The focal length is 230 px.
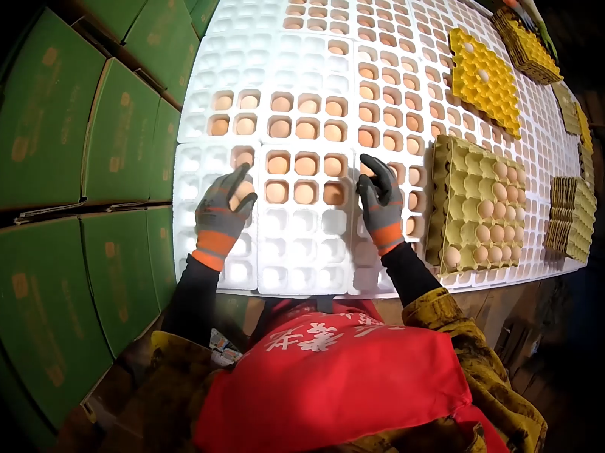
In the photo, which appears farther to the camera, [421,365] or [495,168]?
[495,168]

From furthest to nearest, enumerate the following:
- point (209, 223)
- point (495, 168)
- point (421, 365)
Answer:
point (495, 168) → point (209, 223) → point (421, 365)

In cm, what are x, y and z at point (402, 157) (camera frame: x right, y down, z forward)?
(21.2, -14.9, 45.0)

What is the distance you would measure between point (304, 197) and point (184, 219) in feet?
0.857

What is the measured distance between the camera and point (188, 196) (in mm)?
445

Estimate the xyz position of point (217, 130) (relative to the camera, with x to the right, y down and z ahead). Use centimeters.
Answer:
(-18.3, -20.5, 44.3)

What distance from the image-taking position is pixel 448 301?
0.297 meters

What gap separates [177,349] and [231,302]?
25.47 inches

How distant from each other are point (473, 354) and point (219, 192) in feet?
1.424

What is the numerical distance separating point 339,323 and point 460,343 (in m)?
0.181

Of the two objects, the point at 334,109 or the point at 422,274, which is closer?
the point at 422,274

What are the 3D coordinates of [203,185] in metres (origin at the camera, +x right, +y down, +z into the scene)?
(-0.198, -0.083, 0.431)

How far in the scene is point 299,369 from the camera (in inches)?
7.81

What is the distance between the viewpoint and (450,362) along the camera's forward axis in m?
0.167

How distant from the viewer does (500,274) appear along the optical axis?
1.716 ft

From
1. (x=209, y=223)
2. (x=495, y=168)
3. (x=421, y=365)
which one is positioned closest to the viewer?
(x=421, y=365)

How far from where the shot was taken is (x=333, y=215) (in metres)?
0.525

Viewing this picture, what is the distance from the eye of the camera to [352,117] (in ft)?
1.431

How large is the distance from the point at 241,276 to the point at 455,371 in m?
0.450

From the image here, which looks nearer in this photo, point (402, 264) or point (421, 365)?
point (421, 365)

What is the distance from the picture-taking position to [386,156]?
0.444 meters

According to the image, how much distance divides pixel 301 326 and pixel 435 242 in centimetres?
34.8

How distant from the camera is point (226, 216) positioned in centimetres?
33.9
